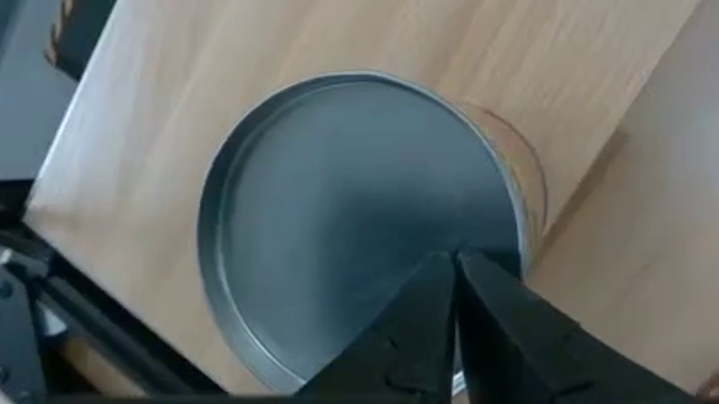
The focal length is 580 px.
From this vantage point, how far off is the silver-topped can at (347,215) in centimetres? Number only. 13.6
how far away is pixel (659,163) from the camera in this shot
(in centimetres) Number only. 21.6
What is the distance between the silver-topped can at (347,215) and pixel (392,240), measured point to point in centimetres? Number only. 1.2
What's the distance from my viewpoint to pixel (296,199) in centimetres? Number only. 14.1
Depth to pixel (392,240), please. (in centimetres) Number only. 13.3
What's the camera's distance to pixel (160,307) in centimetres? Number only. 25.3
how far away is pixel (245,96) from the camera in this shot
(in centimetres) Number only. 22.9
